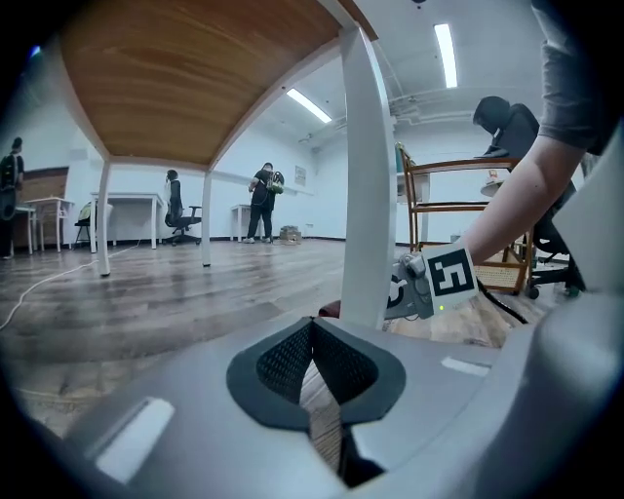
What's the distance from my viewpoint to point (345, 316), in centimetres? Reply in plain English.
Along the camera's viewing axis, point (345, 316) is 18.2 cm out.
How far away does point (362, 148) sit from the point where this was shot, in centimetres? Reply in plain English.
Along the camera's viewing axis, point (362, 148) is 15.4 cm out.
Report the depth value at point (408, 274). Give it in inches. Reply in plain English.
From the viewpoint of this photo, point (408, 274) is 8.0 in away.
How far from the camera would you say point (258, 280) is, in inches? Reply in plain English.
Measured from the camera, point (258, 280) is 28.5 in away.
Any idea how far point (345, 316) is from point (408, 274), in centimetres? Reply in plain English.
The distance separating point (345, 316) and point (408, 274) is roughly 11.8 cm.
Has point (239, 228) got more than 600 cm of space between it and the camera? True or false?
false
